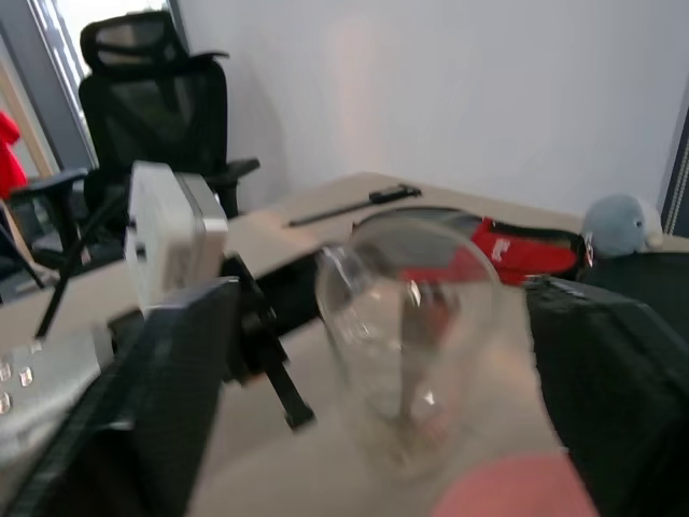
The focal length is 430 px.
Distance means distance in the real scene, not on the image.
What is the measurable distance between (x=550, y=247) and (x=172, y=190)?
427mm

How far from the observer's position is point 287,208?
75.9 cm

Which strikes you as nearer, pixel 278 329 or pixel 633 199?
pixel 278 329

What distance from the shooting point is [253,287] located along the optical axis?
198 mm

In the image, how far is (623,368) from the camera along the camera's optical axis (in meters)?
0.063

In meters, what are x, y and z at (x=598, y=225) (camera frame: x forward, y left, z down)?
(0.447, -0.277, -0.034)

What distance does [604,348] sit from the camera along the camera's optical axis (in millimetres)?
67

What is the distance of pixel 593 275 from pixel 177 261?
39.4cm

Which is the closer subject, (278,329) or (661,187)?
(278,329)

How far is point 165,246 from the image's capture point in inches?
5.61

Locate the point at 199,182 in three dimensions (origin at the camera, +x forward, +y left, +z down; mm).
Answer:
(169, 56, -30)

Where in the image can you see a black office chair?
(157,91)

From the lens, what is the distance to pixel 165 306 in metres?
0.077

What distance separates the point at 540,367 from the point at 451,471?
0.214m

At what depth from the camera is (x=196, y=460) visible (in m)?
0.076

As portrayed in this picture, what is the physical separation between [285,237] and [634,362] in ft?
1.944

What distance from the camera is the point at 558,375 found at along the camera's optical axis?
81 millimetres

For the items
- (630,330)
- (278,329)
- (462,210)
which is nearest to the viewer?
(630,330)
